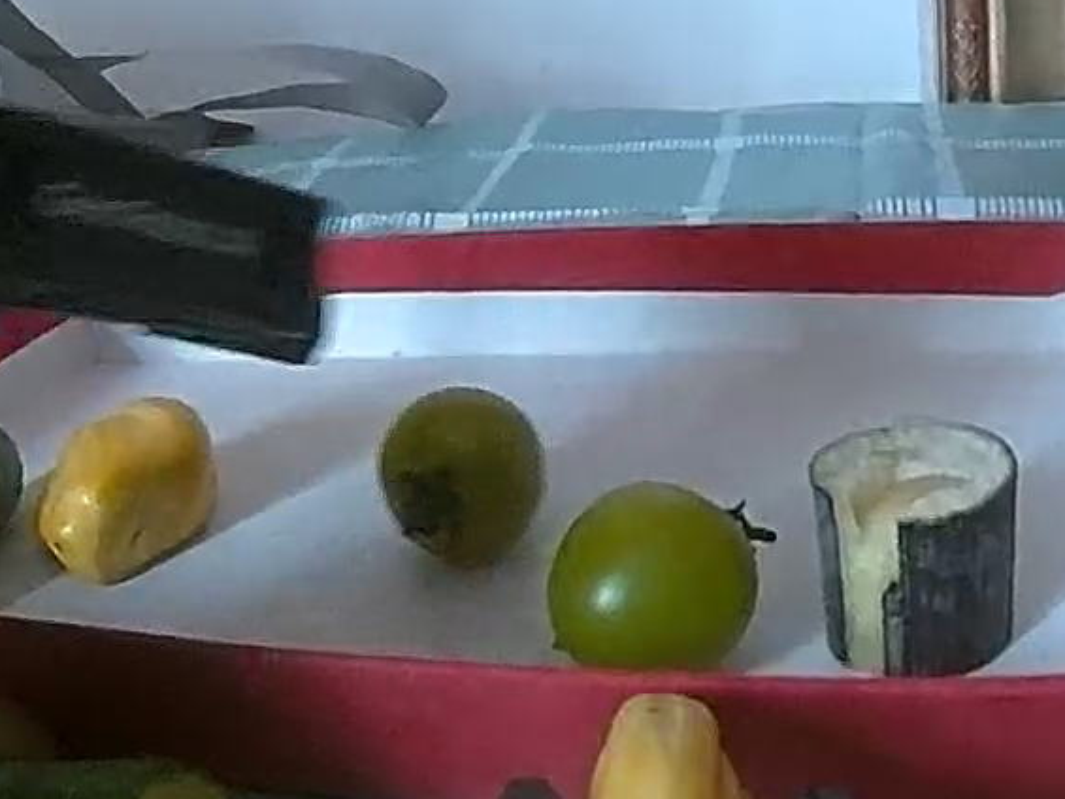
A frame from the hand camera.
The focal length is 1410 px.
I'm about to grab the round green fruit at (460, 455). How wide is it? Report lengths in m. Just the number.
0.034
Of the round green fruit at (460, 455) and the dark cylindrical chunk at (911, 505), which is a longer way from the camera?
round green fruit
